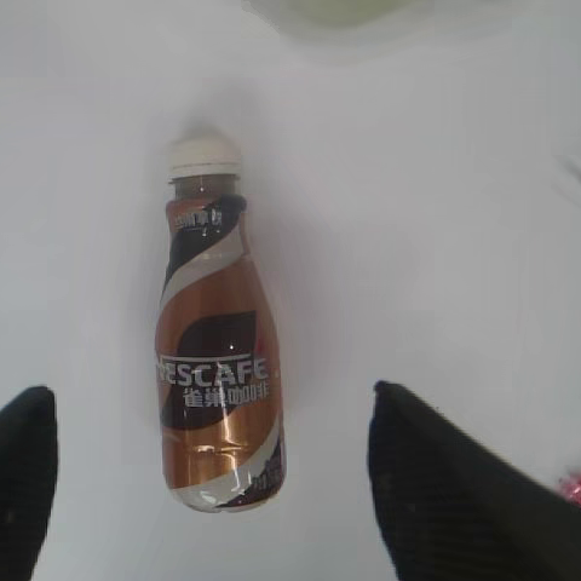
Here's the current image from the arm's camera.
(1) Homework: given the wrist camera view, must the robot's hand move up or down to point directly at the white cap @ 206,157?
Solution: In the picture, up.
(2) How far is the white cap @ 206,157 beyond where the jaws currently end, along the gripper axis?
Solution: The white cap @ 206,157: 6.4 inches.
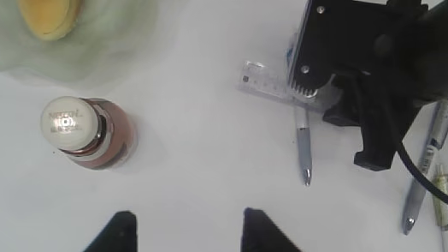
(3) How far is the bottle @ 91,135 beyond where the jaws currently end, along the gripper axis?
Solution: The bottle @ 91,135: 5.4 inches.
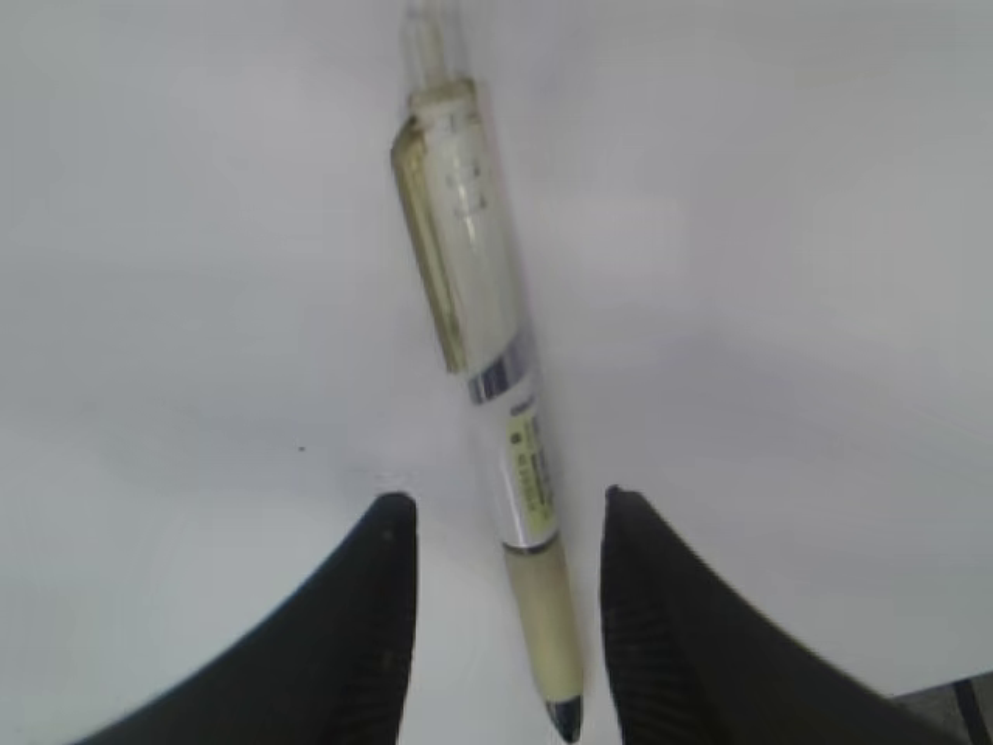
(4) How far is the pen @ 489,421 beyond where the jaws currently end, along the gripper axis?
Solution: The pen @ 489,421: 0.8 inches.
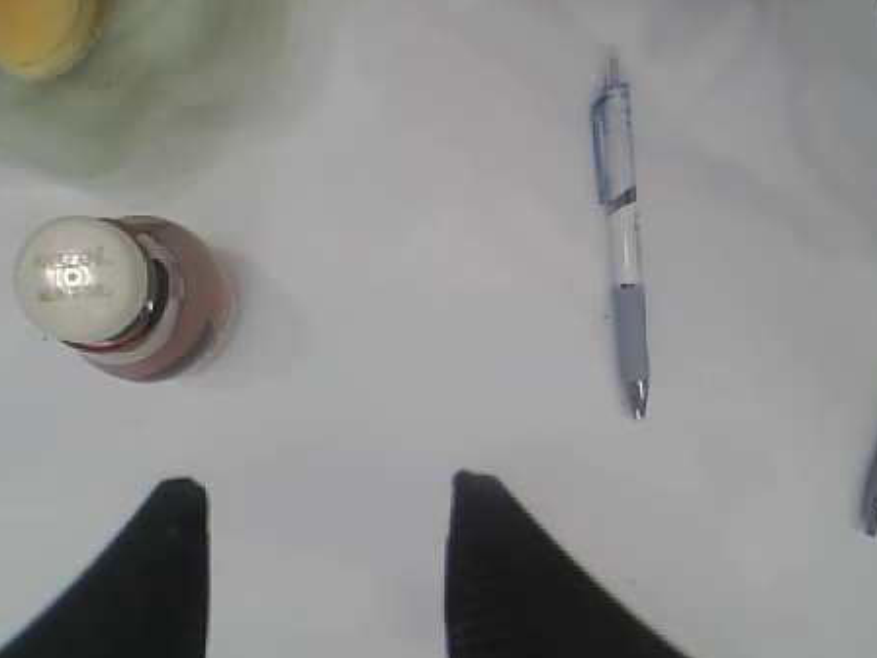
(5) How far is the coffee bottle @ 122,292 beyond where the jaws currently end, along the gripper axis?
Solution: The coffee bottle @ 122,292: 4.9 inches.
